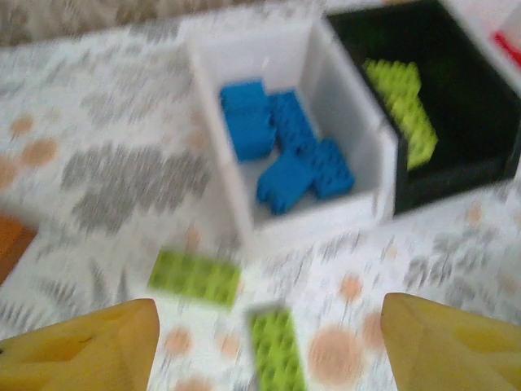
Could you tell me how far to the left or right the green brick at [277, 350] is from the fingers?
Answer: right: 0.8 centimetres
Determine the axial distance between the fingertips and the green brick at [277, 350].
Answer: 8.3 centimetres
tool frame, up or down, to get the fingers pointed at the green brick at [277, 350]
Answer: down
